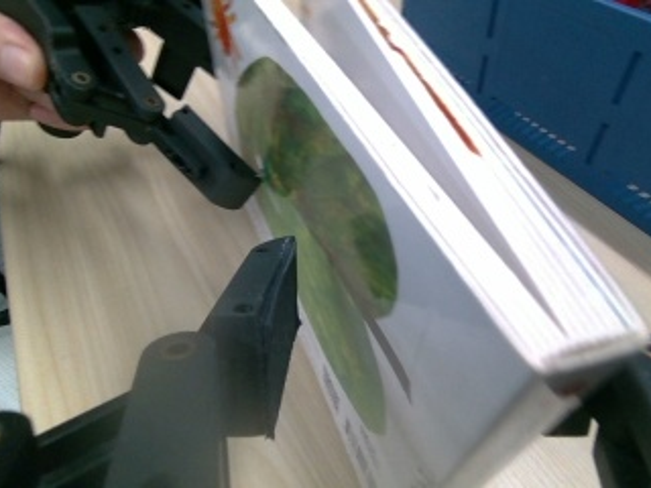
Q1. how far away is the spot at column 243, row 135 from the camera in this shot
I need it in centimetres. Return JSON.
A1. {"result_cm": 18.8}

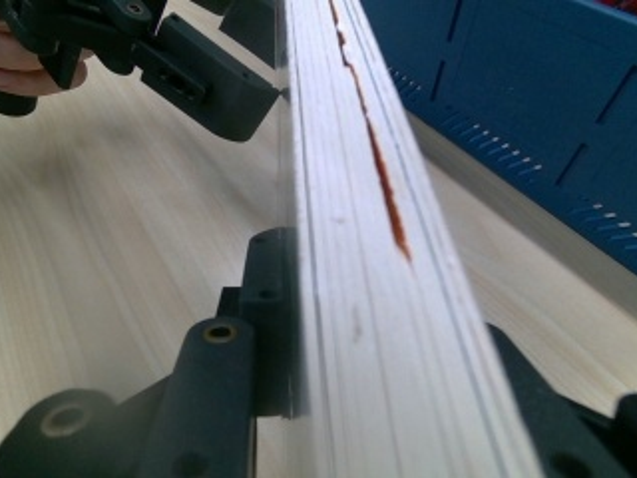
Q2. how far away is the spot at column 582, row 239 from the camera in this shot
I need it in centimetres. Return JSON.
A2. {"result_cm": 21.2}

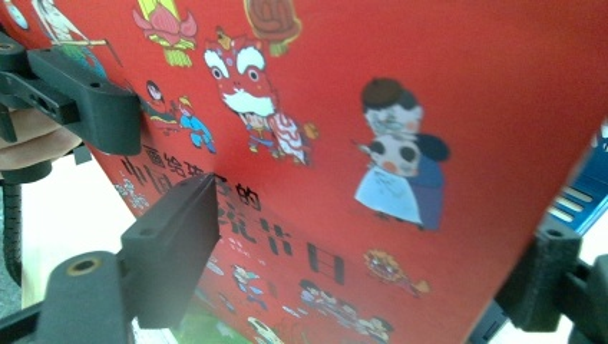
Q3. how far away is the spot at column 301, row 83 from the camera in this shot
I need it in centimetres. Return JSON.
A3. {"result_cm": 5.2}

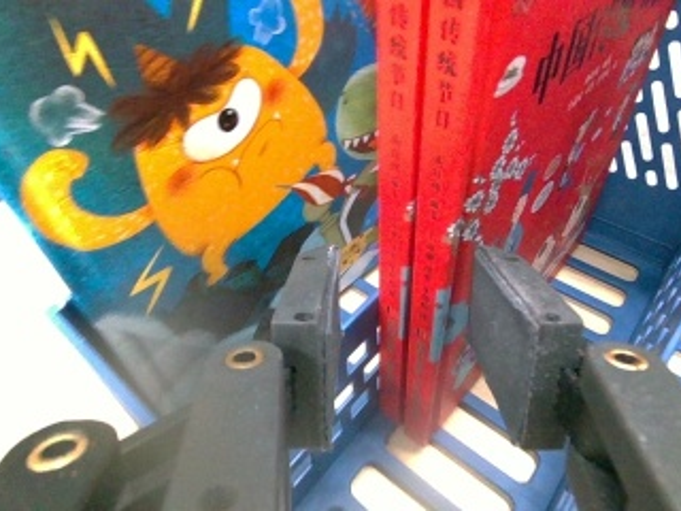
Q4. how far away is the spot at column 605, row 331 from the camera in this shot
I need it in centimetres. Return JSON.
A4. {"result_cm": 23.8}

